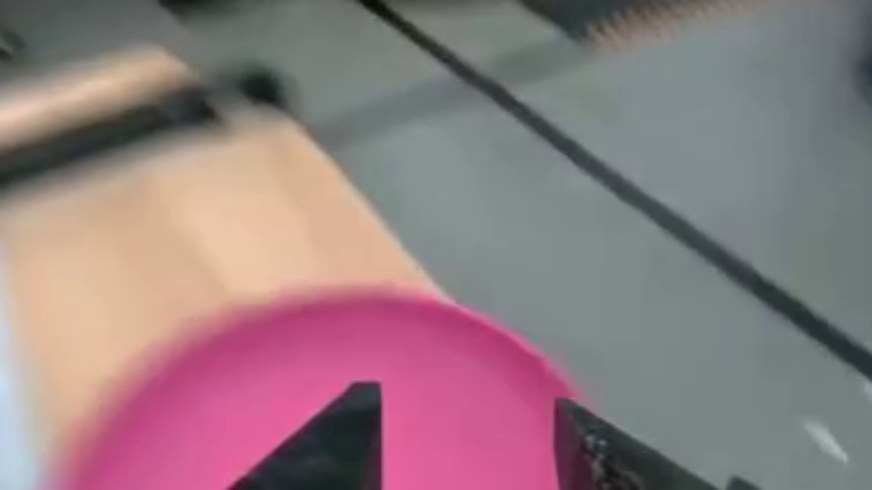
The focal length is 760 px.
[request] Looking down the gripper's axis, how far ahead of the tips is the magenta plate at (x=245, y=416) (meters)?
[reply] 0.154
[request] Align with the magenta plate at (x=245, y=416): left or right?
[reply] left
